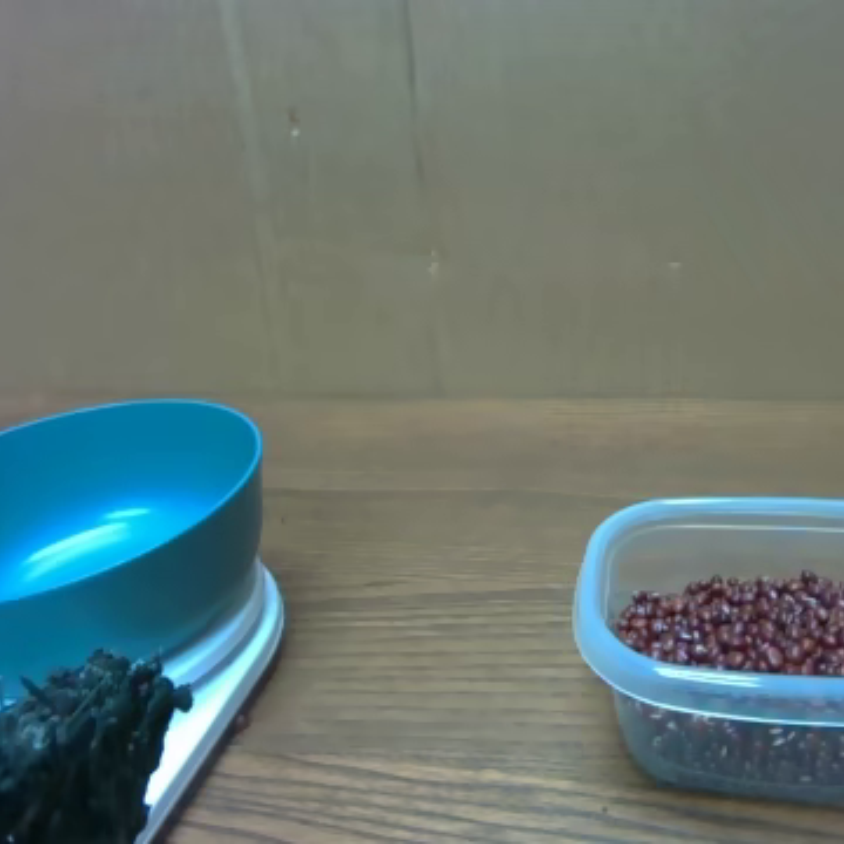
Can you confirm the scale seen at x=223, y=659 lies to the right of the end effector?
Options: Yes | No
No
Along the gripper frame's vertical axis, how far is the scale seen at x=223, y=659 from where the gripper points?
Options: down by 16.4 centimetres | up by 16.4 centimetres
down by 16.4 centimetres
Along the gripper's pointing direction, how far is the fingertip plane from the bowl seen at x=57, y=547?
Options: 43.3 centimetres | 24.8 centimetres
24.8 centimetres
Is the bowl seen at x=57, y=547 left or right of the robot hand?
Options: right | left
left
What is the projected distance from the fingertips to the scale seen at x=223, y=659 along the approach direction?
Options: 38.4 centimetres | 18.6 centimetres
18.6 centimetres
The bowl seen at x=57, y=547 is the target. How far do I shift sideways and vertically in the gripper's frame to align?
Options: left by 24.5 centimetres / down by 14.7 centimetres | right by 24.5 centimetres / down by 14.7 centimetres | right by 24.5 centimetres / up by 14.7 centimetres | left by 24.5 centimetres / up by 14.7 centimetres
left by 24.5 centimetres / down by 14.7 centimetres
